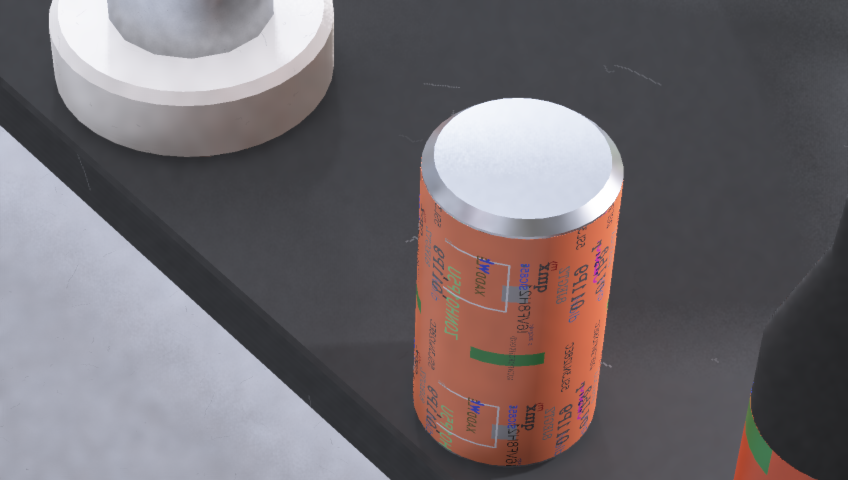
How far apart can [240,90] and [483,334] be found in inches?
7.50

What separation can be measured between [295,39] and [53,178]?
0.997 m

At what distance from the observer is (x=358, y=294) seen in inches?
33.02

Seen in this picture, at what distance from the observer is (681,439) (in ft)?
2.598

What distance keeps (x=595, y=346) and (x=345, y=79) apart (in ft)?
0.725

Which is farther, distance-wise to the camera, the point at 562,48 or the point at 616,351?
the point at 562,48

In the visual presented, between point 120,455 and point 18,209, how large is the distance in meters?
0.283

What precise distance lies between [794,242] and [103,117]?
0.279 m

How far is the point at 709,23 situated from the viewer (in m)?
0.960

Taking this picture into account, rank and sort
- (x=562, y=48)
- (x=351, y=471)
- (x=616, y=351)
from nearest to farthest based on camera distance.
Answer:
(x=616, y=351) < (x=562, y=48) < (x=351, y=471)

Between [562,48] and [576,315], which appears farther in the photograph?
[562,48]

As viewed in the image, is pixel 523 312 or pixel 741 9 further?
pixel 741 9

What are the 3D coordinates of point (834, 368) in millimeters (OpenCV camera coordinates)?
(113, 36, 609)

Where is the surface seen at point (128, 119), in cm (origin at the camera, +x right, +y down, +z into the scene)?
(-11.7, -4.8, 87.6)

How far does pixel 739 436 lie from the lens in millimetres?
794

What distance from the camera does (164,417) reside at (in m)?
1.669

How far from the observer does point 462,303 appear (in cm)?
72.4

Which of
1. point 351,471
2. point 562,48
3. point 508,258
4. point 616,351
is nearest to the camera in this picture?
point 508,258

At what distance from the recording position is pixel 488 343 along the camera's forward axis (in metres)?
0.732

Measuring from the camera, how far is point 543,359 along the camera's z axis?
2.420ft

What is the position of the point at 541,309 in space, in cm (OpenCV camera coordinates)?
(3.8, 2.3, 71.9)

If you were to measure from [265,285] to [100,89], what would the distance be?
10.7cm

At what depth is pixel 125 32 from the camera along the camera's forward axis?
884 mm
